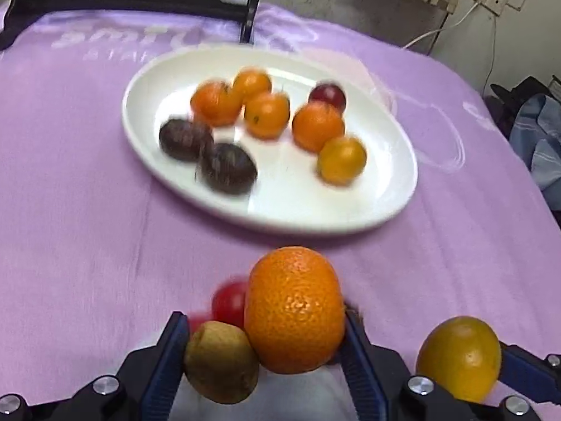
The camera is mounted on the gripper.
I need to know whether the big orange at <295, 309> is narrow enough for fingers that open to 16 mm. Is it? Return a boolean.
false
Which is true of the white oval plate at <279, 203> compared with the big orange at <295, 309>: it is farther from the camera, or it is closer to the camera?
farther
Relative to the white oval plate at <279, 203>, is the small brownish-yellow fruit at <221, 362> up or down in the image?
down
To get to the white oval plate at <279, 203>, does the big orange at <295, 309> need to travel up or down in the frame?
up
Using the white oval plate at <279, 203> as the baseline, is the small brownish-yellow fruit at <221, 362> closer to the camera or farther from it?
closer
